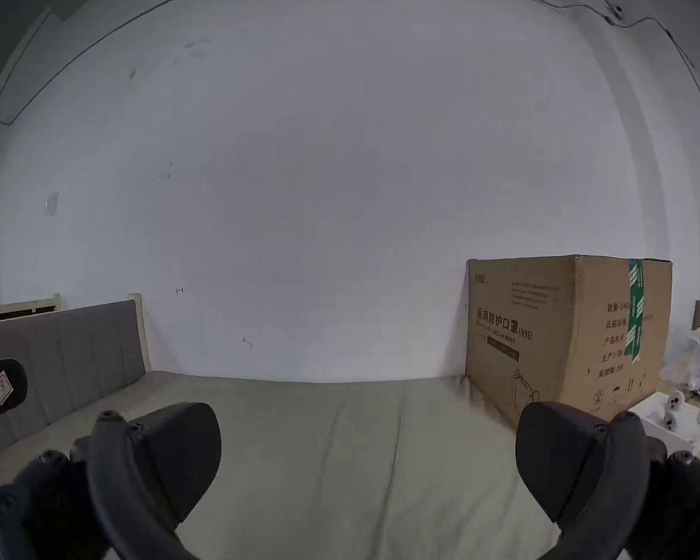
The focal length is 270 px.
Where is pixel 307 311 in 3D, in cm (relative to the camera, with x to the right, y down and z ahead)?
(-17.0, 12.4, 105.5)

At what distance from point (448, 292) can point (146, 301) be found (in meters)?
1.413

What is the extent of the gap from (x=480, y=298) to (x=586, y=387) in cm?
53.5

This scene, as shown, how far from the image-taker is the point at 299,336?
1059mm

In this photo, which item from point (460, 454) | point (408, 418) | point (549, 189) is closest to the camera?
point (460, 454)

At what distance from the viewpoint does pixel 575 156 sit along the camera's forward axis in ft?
3.131

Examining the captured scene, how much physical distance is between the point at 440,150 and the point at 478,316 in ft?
2.327

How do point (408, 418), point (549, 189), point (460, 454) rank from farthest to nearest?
point (549, 189)
point (408, 418)
point (460, 454)

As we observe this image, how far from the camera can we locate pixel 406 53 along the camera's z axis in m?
0.974

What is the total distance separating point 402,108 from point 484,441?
1272 millimetres

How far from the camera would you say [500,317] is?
767mm

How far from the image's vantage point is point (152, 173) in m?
1.046

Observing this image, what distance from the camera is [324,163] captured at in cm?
102.8

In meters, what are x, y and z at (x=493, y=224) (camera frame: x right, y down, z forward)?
(0.611, -0.240, 1.015)

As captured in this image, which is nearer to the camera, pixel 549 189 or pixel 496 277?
pixel 496 277

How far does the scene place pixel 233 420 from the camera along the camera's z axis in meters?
0.721

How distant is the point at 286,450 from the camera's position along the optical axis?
59.0cm

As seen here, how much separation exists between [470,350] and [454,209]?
0.592 meters

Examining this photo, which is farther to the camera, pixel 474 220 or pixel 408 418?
pixel 474 220

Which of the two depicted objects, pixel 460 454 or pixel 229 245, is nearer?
pixel 460 454

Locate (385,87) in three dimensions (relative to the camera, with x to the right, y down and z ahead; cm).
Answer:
(14.6, -86.8, 99.5)

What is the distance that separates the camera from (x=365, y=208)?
1033 millimetres

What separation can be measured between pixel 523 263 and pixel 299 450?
2.585 ft
